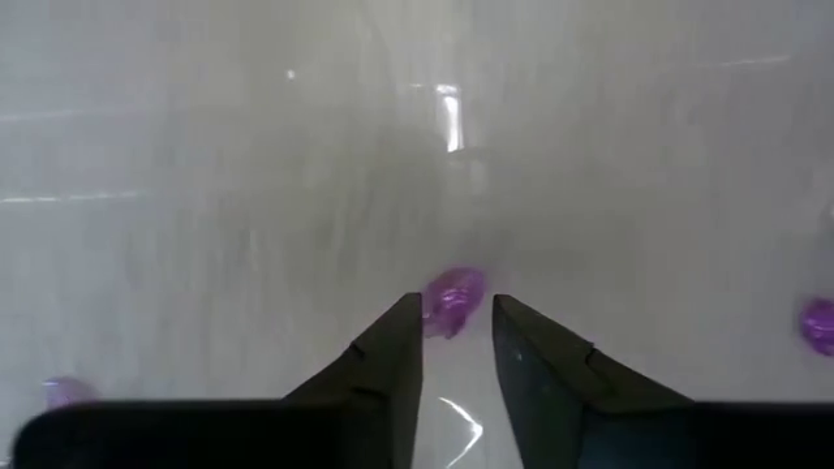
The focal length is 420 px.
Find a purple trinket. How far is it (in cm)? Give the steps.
Location: (452, 298)
Edges: (454, 269), (454, 336)
Size in pixels = 336 − 269 = 67 px
Physical size ≈ 2.0 cm
Depth = focal length × physical size / size in pixels = 420 × 2.0 / 67 = 12.5 cm
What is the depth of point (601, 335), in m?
0.127
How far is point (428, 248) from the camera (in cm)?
11.9
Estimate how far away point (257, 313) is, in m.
0.118
